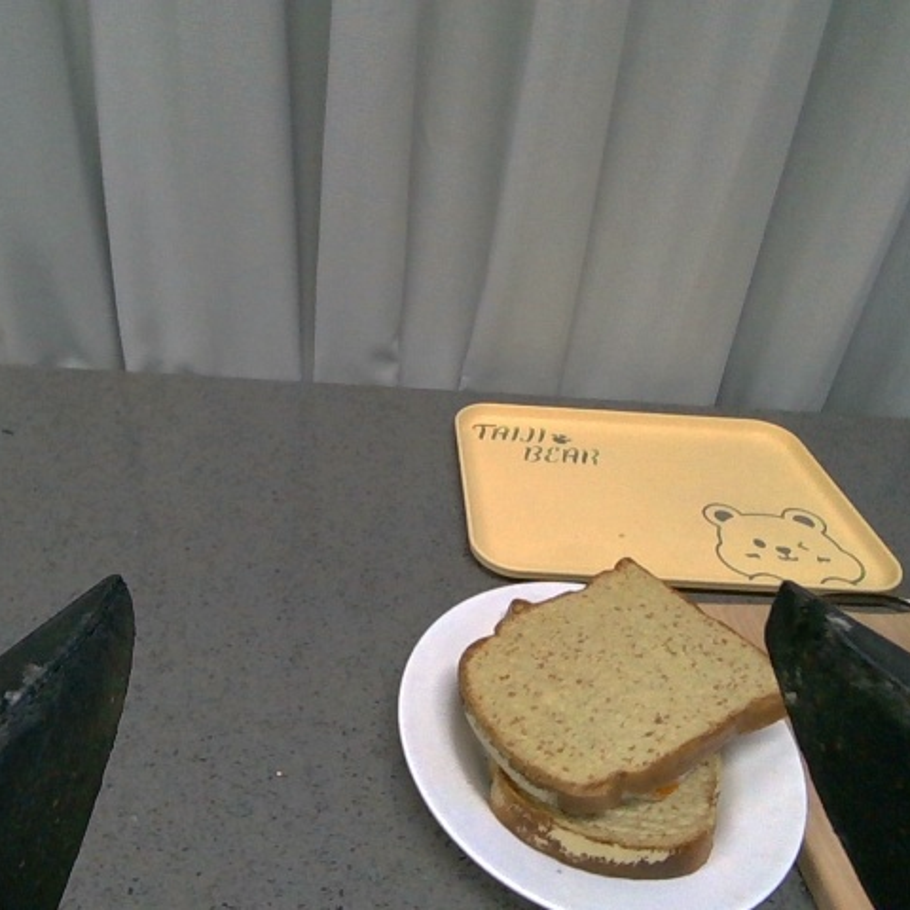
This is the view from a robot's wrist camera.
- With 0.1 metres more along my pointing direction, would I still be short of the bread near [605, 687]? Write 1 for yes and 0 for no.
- 1
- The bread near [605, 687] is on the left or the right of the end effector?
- Right.
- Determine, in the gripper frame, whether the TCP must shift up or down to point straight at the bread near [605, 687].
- Down.
